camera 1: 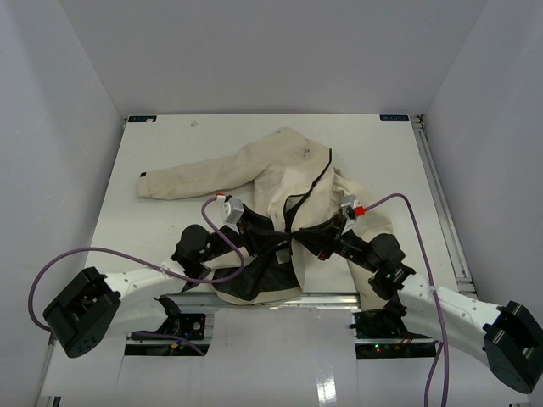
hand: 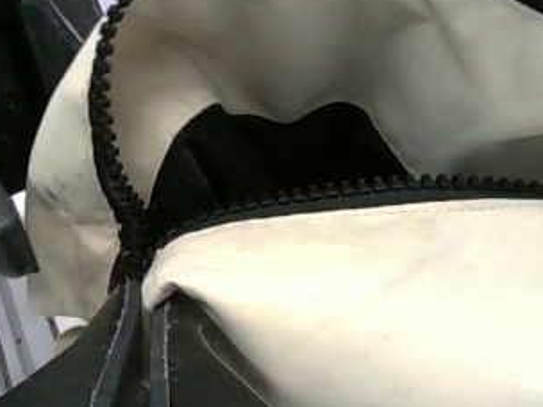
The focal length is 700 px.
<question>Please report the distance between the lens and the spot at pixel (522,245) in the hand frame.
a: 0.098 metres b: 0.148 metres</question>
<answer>b: 0.148 metres</answer>
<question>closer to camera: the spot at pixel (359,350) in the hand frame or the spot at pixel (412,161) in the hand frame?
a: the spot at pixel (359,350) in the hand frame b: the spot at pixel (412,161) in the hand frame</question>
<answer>a: the spot at pixel (359,350) in the hand frame</answer>
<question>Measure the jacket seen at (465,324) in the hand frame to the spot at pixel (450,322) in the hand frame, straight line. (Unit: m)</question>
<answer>0.003 metres</answer>
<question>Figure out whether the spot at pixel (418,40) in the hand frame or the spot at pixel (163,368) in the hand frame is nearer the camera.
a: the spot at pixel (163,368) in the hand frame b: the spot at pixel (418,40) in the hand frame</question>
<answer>a: the spot at pixel (163,368) in the hand frame</answer>
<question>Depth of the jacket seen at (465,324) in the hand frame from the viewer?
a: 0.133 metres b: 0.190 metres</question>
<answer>a: 0.133 metres</answer>
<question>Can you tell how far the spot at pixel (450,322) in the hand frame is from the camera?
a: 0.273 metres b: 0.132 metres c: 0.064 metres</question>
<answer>b: 0.132 metres</answer>
